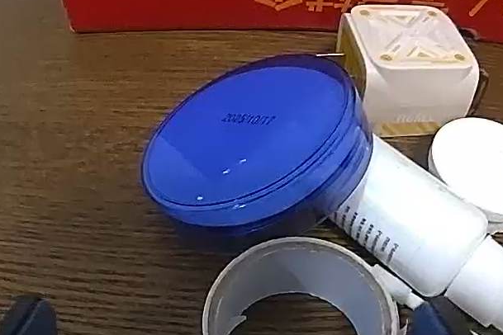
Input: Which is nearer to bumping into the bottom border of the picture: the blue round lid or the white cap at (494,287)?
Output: the white cap
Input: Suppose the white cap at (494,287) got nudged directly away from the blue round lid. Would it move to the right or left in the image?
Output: right
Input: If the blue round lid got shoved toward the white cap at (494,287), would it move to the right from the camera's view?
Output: yes
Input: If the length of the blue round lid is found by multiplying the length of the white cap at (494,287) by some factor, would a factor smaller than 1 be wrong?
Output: yes
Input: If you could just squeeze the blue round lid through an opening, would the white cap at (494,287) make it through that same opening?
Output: yes
